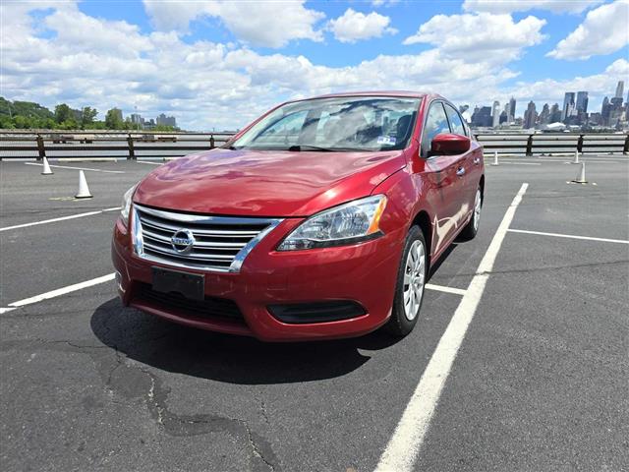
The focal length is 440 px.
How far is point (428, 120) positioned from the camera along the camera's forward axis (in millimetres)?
3764

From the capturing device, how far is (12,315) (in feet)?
11.4

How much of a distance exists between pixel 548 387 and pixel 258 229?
6.18 ft

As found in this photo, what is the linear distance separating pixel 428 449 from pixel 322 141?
7.85ft

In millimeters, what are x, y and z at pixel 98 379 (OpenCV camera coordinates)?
(-1272, 843, 2621)

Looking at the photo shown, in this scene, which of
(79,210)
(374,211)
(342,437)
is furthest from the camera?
(79,210)

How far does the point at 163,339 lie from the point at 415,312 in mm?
1786

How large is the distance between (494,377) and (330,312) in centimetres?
108

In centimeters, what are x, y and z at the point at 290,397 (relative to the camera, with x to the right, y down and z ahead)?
(-13, 89, 246)

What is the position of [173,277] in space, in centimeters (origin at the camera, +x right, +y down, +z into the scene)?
(-80, 24, 252)

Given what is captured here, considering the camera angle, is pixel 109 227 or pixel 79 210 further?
pixel 79 210

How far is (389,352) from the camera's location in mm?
2947

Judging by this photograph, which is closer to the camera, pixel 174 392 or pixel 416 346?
pixel 174 392

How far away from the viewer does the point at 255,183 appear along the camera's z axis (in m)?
2.68

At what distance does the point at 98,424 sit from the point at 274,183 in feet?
5.18

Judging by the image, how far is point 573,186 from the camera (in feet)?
38.2

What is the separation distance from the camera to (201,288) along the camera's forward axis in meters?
2.45

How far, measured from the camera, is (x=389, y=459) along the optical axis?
2.01 metres

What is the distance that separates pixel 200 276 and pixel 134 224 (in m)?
0.66

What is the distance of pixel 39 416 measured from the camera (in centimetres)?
229

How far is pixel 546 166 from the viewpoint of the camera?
1753 centimetres

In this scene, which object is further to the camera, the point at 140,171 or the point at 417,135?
the point at 140,171

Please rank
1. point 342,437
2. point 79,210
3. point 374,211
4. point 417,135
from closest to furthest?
1. point 342,437
2. point 374,211
3. point 417,135
4. point 79,210
